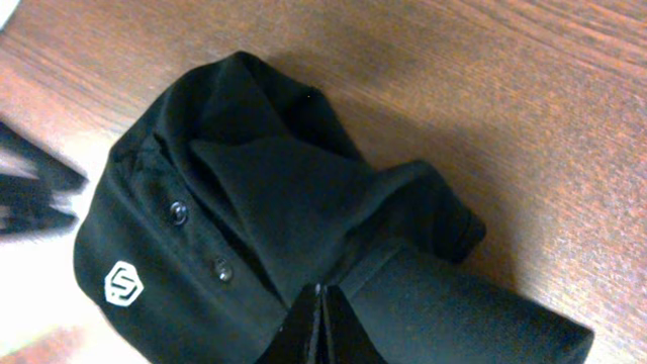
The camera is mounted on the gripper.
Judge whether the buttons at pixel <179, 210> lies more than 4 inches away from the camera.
Yep
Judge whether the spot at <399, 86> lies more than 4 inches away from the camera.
Yep
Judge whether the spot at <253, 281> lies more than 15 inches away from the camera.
Nope
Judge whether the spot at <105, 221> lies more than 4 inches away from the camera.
Yep
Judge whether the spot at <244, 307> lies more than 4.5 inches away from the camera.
Yep
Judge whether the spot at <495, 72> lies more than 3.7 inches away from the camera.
Yep
